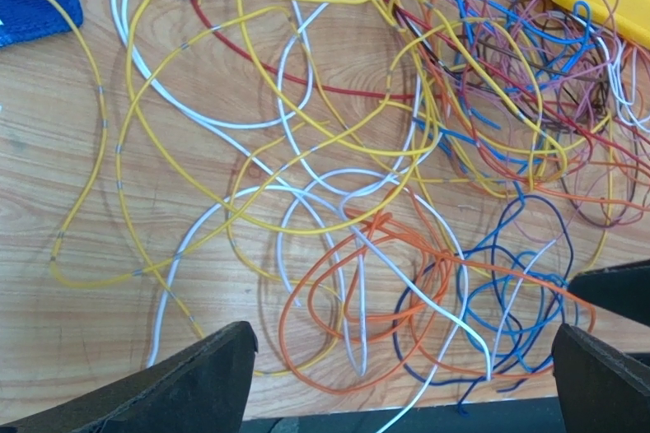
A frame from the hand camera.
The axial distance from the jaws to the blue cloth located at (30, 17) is 111 mm.
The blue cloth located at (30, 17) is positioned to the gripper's left.
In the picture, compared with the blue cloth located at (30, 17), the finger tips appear lower.
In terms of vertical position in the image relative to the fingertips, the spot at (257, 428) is further down.
